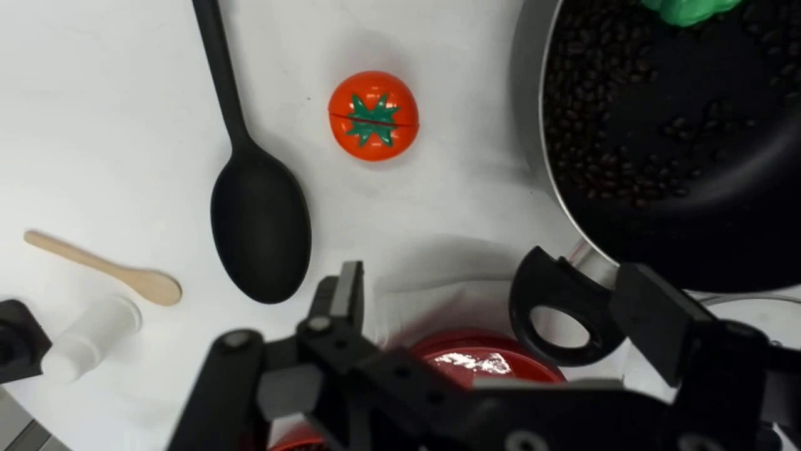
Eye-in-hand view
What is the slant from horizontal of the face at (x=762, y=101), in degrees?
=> Approx. 4°.
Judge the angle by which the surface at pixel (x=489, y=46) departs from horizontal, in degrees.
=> Approx. 0°.
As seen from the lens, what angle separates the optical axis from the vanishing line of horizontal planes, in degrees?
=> Approx. 66°.
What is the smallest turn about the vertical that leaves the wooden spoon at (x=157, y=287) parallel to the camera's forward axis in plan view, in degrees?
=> Approx. 71°.
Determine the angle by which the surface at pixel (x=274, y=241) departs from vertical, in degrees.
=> Approx. 77°.
